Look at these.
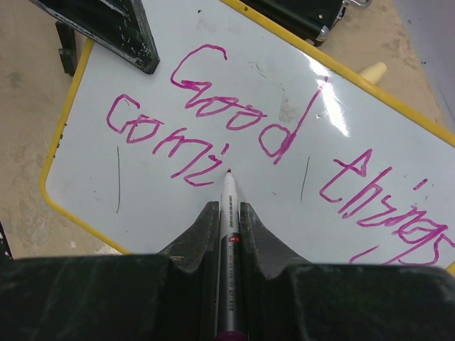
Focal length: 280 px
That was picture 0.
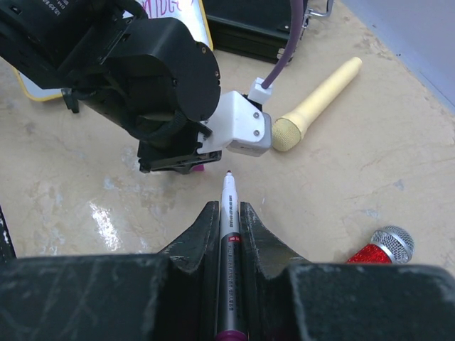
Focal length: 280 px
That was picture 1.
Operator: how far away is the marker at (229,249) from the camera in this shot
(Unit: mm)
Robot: About 114 millimeters from the camera.
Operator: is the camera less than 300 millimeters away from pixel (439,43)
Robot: No
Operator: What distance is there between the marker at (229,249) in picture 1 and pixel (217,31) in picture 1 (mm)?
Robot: Close to 445 millimeters.
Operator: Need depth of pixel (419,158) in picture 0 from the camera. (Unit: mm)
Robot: 177 millimeters or so.
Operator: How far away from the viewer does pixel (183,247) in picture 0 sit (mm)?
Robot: Somewhere near 85 millimeters.
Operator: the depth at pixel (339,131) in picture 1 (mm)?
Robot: The depth is 457 millimeters.
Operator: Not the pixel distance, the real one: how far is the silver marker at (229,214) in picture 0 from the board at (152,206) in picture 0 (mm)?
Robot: My estimate is 108 millimeters.
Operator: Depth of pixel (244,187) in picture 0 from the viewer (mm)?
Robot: Roughly 202 millimeters from the viewpoint.
